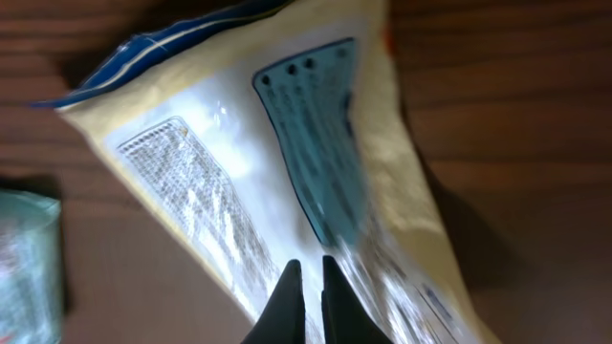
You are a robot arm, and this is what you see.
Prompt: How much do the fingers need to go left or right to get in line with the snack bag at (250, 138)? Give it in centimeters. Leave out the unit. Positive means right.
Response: -2.3

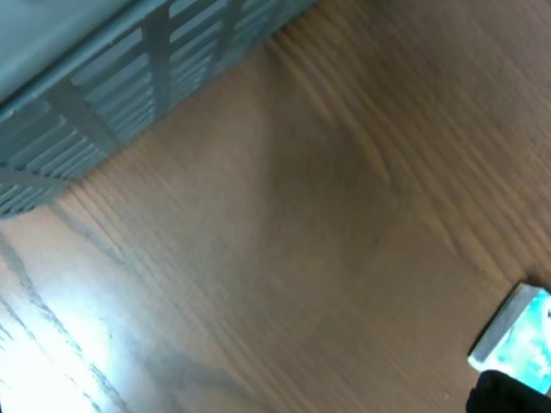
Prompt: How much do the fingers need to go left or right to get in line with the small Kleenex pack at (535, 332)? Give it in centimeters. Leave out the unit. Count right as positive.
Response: 21.9

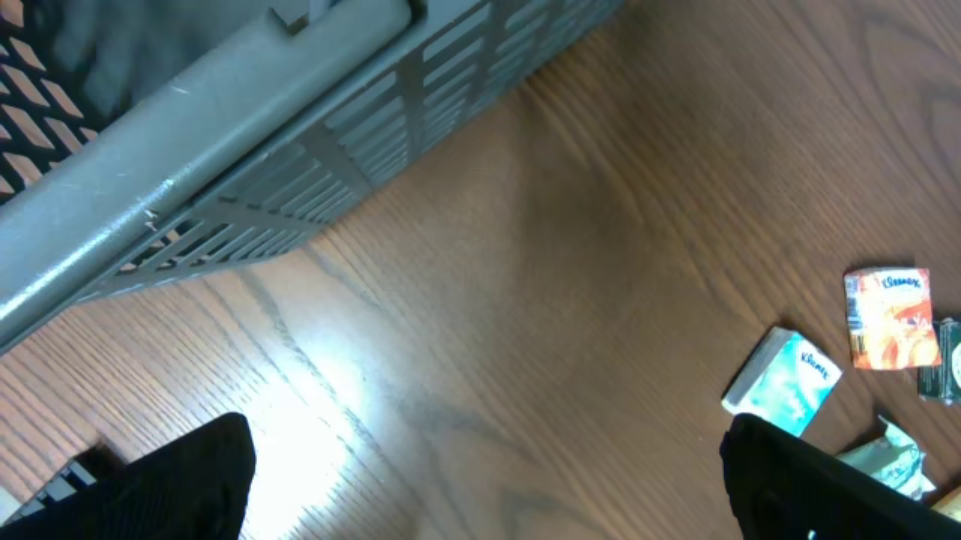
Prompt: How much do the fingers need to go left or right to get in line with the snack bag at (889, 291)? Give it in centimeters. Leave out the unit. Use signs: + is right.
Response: 29.7

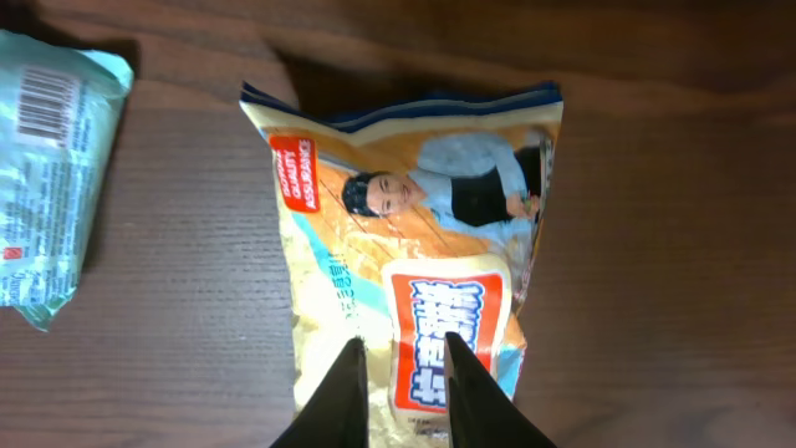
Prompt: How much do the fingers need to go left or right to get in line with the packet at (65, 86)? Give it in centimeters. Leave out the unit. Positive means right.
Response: -12.2

